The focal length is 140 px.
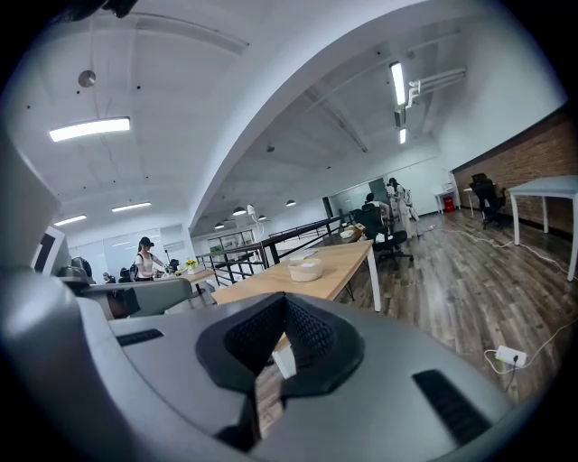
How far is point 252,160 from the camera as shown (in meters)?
3.83

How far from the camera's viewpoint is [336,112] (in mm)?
2562

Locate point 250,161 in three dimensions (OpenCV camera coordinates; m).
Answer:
(-1.129, -2.037, 3.903)

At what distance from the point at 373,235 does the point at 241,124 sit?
2.46m

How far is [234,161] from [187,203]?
380.8cm

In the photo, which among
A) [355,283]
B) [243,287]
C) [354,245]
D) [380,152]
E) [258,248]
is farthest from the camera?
[380,152]

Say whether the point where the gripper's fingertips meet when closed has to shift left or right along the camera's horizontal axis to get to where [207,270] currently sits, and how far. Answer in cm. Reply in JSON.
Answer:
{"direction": "left", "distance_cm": 129.6}

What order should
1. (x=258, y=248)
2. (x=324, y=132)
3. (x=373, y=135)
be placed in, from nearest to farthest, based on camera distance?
(x=258, y=248)
(x=324, y=132)
(x=373, y=135)

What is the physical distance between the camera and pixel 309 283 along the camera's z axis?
68.6 centimetres

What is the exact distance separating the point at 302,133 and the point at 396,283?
383.8cm

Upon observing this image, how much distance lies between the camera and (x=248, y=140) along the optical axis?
135.2 cm

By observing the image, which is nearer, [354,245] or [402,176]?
[354,245]

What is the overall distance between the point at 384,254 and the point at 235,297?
2.56 m

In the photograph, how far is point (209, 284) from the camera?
3.63m

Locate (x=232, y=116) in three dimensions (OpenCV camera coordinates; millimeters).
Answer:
(-676, -1376, 1347)

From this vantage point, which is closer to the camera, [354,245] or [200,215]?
[354,245]

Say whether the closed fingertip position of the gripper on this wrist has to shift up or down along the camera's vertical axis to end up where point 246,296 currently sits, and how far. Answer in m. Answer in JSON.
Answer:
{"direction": "down", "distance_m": 0.344}

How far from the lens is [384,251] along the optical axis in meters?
2.30

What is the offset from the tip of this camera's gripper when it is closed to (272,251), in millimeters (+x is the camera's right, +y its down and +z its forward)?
(-164, 216, 1430)

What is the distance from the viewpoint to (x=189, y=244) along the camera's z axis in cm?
435.3

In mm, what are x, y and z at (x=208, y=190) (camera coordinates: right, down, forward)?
(-1457, -683, 2270)

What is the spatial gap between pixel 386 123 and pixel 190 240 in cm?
772.2

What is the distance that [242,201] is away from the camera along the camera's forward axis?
19.270 ft

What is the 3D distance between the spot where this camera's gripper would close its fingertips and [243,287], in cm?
91.9

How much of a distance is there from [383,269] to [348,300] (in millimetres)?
935

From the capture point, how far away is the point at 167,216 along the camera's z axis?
12.801 feet

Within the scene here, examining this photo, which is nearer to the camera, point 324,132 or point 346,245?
point 346,245
